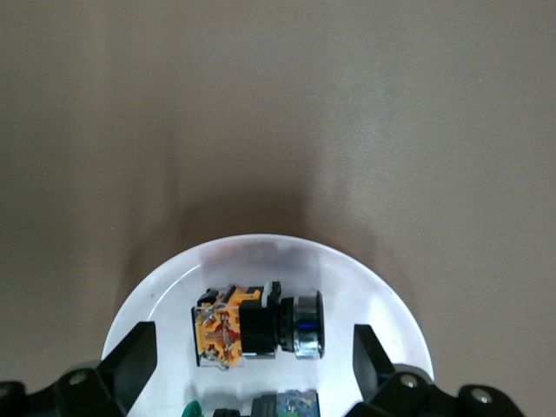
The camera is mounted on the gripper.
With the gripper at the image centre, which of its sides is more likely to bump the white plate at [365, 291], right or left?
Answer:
right
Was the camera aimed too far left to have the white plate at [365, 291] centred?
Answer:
yes
